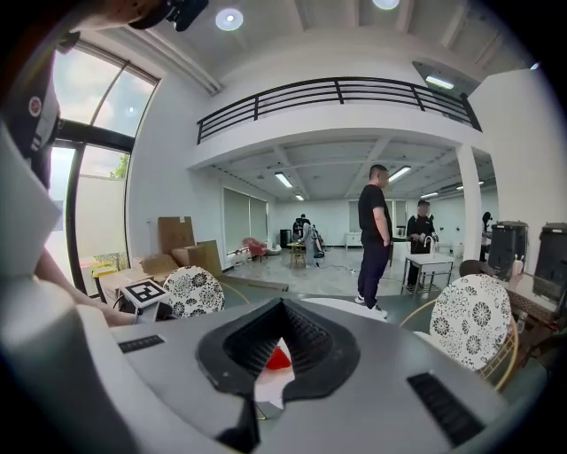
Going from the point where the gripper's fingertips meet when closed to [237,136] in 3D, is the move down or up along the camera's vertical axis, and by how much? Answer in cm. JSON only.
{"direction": "up", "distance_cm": 162.1}

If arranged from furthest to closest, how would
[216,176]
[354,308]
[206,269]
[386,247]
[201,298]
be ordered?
[216,176]
[206,269]
[386,247]
[201,298]
[354,308]

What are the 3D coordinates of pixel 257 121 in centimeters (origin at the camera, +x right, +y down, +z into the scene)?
(-41.0, -173.0, 174.7)

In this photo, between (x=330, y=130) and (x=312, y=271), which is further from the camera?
(x=312, y=271)

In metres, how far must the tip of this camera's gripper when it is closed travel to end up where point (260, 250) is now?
4.405

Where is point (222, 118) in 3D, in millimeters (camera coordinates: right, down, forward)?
(-1257, -2351, 2151)

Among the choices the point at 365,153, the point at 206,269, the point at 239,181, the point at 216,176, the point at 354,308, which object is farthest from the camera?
the point at 239,181

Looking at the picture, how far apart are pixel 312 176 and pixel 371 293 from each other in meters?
3.596

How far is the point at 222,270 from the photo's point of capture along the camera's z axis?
342.4 centimetres

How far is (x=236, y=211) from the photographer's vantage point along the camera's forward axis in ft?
13.604

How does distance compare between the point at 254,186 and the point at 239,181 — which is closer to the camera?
the point at 239,181

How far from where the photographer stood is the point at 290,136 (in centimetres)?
166.6

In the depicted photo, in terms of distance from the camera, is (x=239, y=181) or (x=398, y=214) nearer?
(x=239, y=181)

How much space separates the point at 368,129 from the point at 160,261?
3359mm

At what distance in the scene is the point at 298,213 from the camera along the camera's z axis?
5.638 metres

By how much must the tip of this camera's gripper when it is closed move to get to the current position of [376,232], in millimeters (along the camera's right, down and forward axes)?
(868, -43, 983)

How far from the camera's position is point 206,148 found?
2072 mm

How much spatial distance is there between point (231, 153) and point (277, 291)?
7.791 feet

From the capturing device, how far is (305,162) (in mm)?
2994

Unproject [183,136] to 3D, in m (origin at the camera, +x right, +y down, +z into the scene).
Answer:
(-2.084, -1.984, 2.074)

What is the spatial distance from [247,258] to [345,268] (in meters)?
2.976

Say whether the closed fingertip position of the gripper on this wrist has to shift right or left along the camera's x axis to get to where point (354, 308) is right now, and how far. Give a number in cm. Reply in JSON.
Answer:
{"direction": "right", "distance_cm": 30.4}

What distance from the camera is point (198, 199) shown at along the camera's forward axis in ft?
8.745

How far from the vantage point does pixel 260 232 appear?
5.626 metres

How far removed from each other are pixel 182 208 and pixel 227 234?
5.172 ft

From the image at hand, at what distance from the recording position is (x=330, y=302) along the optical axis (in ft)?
1.783

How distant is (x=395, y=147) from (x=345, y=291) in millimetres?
2988
